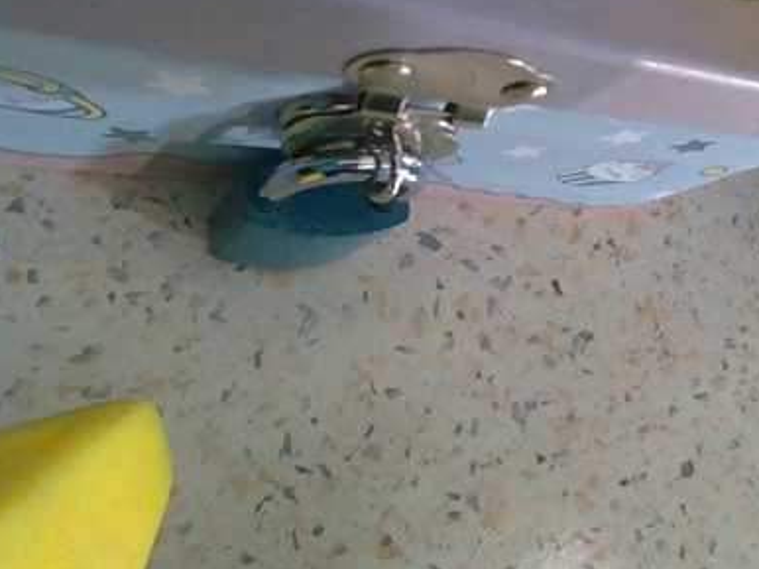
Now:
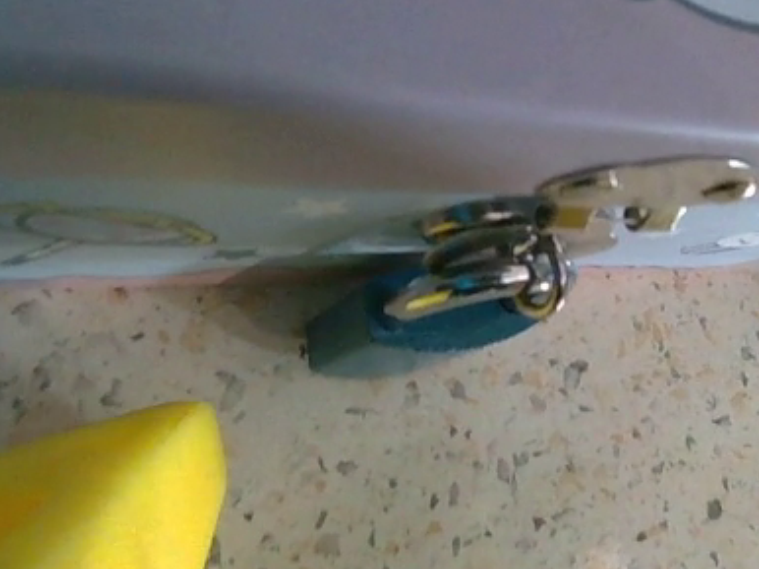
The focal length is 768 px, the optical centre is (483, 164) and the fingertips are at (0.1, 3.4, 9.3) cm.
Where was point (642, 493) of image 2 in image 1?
[582, 449]
